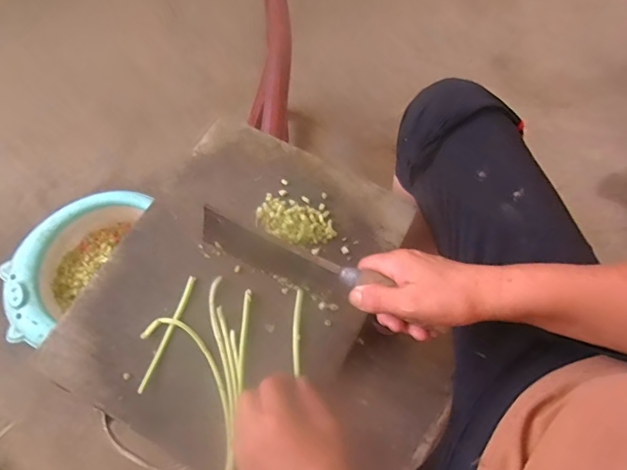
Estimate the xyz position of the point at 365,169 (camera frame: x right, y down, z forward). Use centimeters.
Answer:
(11.0, -14.0, 95.5)

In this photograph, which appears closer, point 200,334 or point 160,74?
point 200,334

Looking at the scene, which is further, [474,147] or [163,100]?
[163,100]

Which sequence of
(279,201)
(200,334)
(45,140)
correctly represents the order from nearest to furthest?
1. (200,334)
2. (279,201)
3. (45,140)

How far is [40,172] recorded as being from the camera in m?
0.932

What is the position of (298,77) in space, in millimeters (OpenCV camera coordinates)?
(-36, -366, 1029)

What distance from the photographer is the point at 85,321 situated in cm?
45.6

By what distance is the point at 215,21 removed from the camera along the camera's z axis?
1.103m

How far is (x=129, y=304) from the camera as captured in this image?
0.466 m

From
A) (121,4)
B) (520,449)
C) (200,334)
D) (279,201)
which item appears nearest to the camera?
(520,449)

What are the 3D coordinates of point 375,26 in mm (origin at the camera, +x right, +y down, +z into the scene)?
(154, -522, 1111)

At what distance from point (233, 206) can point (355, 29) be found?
0.776 m

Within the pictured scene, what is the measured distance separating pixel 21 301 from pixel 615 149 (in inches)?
47.91

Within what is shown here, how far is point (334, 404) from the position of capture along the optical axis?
0.789m

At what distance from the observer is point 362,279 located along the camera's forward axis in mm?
399

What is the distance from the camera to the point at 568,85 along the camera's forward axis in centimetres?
108.3

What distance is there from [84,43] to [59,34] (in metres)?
0.066

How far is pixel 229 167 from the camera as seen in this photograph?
0.542m

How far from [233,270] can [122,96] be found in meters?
0.707

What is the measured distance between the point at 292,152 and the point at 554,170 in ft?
2.243

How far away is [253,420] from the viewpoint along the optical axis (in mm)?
387

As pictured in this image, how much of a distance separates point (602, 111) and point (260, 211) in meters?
0.941

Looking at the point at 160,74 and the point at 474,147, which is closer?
the point at 474,147
